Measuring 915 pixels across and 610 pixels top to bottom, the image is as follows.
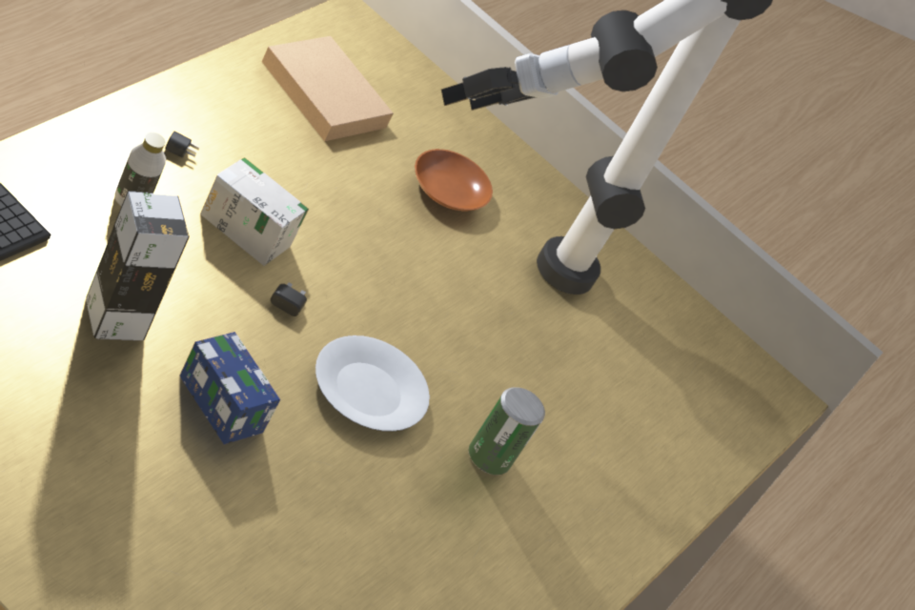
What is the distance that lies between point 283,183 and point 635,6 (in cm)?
239.8

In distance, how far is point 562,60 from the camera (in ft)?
8.496

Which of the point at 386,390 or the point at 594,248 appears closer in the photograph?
the point at 386,390

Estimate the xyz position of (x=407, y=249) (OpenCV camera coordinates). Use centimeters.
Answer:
(-7.6, -8.5, 288.7)

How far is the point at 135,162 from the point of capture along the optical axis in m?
2.650

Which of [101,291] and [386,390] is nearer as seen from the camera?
[101,291]

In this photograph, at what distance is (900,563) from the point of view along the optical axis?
3995 mm

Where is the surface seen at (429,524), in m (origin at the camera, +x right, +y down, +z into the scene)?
(-0.038, 0.294, 2.531)

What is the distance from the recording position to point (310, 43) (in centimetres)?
307.8

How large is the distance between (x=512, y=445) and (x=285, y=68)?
0.790 meters

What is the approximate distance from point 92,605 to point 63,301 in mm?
480

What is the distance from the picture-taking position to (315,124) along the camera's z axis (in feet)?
9.800

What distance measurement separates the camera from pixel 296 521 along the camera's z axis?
2444mm

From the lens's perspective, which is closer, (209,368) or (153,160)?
(209,368)

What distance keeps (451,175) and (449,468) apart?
0.610 metres

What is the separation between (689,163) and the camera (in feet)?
15.346

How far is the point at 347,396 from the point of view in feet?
8.610
